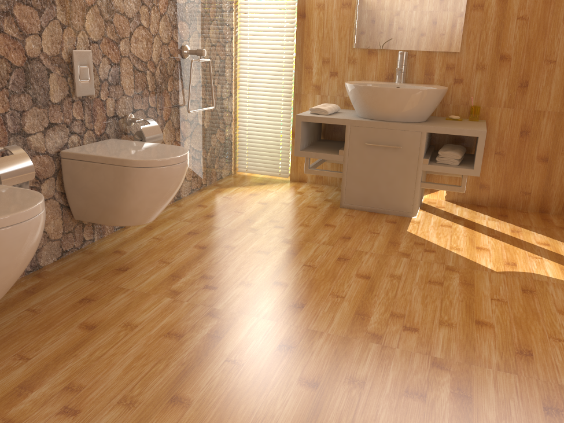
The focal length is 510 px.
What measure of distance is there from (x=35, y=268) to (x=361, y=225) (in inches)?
67.9

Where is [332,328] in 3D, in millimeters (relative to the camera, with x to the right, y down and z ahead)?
(186, 433, 1893)

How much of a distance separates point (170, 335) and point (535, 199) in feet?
8.61

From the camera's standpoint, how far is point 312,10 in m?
3.51

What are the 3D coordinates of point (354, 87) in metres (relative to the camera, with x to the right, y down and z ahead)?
(0.44, -0.75, 3.10)

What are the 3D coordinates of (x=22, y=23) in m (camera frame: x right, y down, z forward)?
(-1.00, -0.73, 1.98)

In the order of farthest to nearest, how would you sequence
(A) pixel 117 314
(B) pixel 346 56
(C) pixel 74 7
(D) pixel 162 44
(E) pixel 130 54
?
(B) pixel 346 56 → (D) pixel 162 44 → (E) pixel 130 54 → (C) pixel 74 7 → (A) pixel 117 314

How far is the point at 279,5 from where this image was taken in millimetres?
3610

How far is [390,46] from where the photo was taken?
11.2ft

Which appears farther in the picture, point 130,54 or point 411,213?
point 411,213

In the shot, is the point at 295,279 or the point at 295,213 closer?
the point at 295,279

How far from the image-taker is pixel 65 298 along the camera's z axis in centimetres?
204

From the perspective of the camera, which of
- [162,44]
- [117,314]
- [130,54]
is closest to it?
[117,314]

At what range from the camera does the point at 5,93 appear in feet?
6.41

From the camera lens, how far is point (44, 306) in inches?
77.8

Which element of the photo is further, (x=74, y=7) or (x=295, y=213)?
(x=295, y=213)

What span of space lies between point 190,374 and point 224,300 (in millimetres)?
491

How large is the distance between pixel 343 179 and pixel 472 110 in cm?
93

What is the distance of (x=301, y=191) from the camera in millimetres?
3655

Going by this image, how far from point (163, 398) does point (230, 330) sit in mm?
410

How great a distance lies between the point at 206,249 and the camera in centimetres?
257

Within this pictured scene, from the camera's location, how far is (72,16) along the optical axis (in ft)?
7.27

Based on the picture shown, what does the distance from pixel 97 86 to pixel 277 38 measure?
1629 mm
